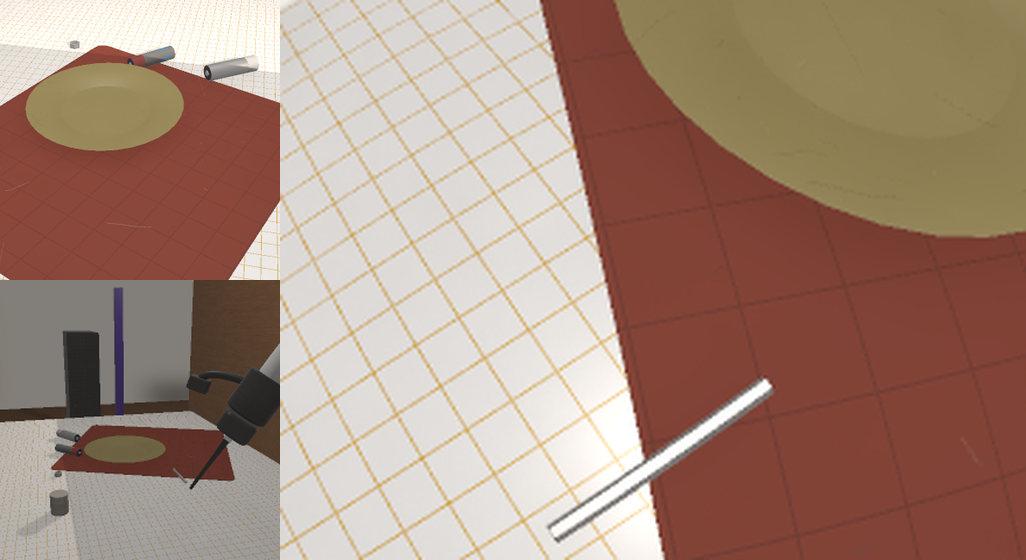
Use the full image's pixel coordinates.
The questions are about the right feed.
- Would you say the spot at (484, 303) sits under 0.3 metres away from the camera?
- yes
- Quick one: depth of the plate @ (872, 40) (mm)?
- 218 millimetres
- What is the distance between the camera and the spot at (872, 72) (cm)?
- 21.2 centimetres
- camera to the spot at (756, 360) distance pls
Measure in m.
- 0.177 metres
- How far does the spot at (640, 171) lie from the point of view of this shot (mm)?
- 198 millimetres
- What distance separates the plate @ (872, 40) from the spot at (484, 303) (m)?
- 0.150 metres
